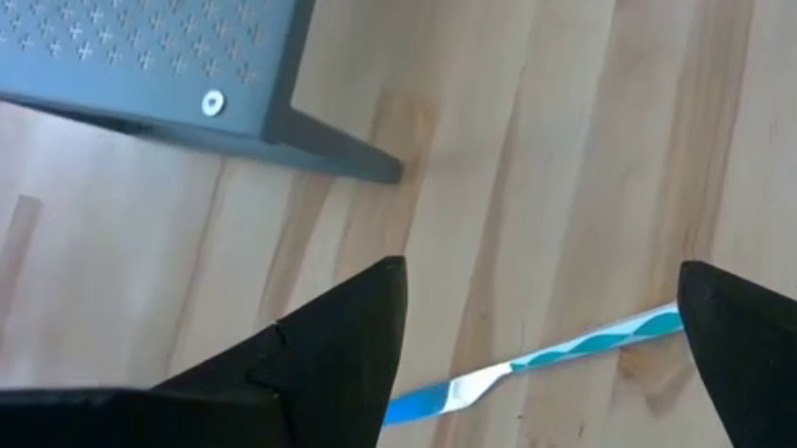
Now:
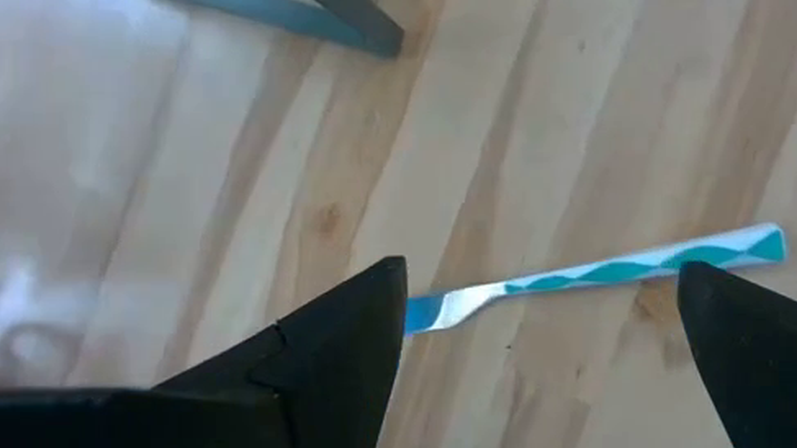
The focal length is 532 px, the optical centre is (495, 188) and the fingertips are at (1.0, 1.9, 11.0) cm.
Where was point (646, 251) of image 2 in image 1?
[622, 322]
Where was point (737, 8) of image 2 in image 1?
[666, 117]
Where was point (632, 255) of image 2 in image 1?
[611, 327]
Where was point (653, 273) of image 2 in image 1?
[628, 340]
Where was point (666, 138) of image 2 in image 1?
[625, 226]
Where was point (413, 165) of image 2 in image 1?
[422, 270]
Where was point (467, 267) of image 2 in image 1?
[476, 352]
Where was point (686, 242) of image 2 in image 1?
[652, 311]
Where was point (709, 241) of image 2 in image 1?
[669, 308]
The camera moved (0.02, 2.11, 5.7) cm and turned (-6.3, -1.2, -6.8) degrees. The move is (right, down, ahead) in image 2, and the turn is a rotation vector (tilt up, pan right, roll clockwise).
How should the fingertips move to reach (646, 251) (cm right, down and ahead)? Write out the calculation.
Same point in image 1: (622, 322)
Lens distortion: small
Without the rotation = (622, 322) rotated by (6.3, 1.2, 6.8) degrees = (618, 276)
Shift in x = 618 - 646 = -28 px
Pixels from centre = 618 - 495 = 123 px
Depth = (focal length * move right - pixels from centre * move ahead) / shift = (532 * 0.02 - 123 * 5.7) / (-28) = (10.64 - 701.1) / (-28) = -690.46 / (-28) = 24.7 cm
Right of the camera = (x - centre x) * depth / focal length = (646 - 495) * 24.7 / 532 = 7.0 cm
Down from the camera = (y - centre y) * depth / focal length = (251 - 188) * 24.7 / 532 = 2.9 cm
From the fingertips = (right, down, depth) - fingertips = (7.0, 2.9, 24.7) - (1.0, 1.9, 11.0) = (6.0, 1.0, 13.7) cm
Is that point where the fingertips would close? no
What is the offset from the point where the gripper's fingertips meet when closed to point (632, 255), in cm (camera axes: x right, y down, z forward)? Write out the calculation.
Same point in image 1: (611, 327)
Lens distortion: small
Without the rotation = (611, 327) rotated by (6.3, 1.2, 6.8) degrees = (606, 280)
Shift in x = 606 - 632 = -26 px
Pixels from centre = 606 - 495 = 111 px
Depth = (focal length * move right - pixels from centre * move ahead) / shift = (532 * 0.02 - 111 * 5.7) / (-26) = (10.64 - 632.7) / (-26) = -622.06 / (-26) = 23.9 cm
Right of the camera = (x - centre x) * depth / focal length = (632 - 495) * 23.9 / 532 = 6.2 cm
Down from the camera = (y - centre y) * depth / focal length = (255 - 188) * 23.9 / 532 = 3.0 cm
From the fingertips = (right, down, depth) - fingertips = (6.2, 3.0, 23.9) - (1.0, 1.9, 11.0) = (5.2, 1.1, 12.9) cm
Is that point where the fingertips would close? no
